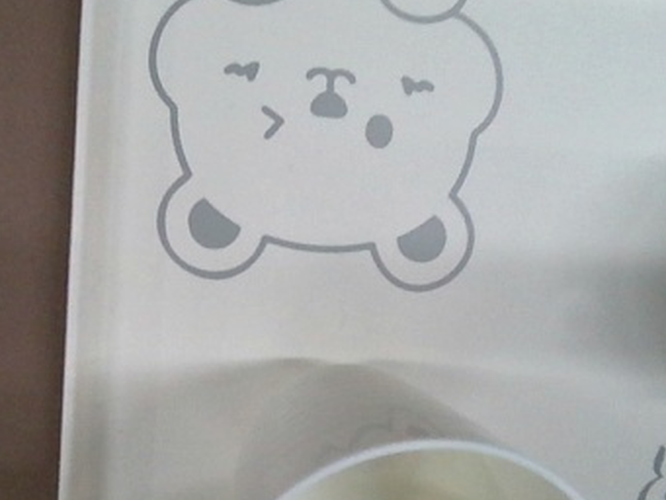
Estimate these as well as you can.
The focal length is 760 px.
Distance, pixel (584, 6) to pixel (502, 475) in cm? Tell me briefly.
Answer: About 14.1 cm apart.
How far away does the tray at (616, 88) sit from the point where this was shot in cm? Tell me briefly.
Answer: Somewhere near 24.1 cm.
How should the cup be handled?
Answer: Keep it upright and grip gently.
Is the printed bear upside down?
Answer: Yes, it is.
Kindly provide the distance between pixel (75, 444) and the tray at (616, 88). I need it in cm. Answer in a sentence.
Answer: They're about 19.3 cm apart.
How far would I have to move to get from pixel (170, 192) to pixel (403, 350) in a straight line in cm? Tell me briefly.
Answer: Roughly 8.4 cm in a straight line.
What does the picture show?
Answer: A pale, flat surface printed with a grey outline of an upside-down winking bear's face, with the white rim of a cup-like container at the bottom and a brown area on the left.
